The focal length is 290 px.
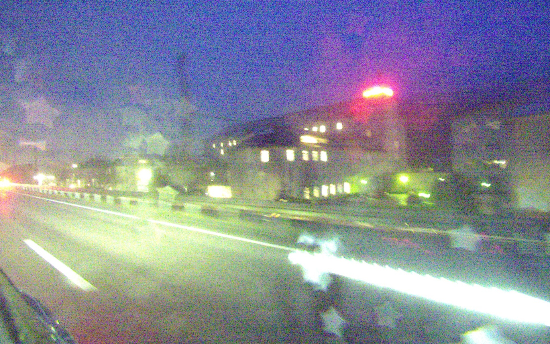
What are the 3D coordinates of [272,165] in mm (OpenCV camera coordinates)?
(281, -910, 48846)

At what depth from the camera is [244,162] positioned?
53750 millimetres

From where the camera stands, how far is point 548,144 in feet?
84.8

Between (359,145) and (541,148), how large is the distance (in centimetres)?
4633

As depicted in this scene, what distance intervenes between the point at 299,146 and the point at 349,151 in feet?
62.4

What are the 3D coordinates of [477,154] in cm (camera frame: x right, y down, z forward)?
(4682, -373, 6460)

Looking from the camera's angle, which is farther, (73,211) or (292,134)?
(292,134)

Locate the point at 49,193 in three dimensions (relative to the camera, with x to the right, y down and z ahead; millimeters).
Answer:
(-19297, 1890, 24907)

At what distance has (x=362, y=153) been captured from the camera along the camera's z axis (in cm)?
7131

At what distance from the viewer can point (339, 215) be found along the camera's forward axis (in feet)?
20.5

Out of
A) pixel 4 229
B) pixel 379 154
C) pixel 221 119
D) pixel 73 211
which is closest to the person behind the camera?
pixel 4 229

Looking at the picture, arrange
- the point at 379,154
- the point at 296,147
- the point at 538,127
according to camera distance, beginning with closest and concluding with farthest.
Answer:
the point at 538,127 → the point at 296,147 → the point at 379,154

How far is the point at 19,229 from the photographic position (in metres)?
8.46

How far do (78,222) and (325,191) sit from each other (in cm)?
5238

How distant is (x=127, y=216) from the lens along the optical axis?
36.5ft

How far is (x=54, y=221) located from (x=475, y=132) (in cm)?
7757

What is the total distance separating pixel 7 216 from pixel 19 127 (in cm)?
1131

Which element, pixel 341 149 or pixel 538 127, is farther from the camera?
pixel 341 149

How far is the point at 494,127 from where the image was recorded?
6246cm

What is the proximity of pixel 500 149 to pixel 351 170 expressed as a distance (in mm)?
31638

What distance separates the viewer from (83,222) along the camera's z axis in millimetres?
9812

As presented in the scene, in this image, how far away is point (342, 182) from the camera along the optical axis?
2501 inches

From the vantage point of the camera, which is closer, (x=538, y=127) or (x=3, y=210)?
(x=3, y=210)
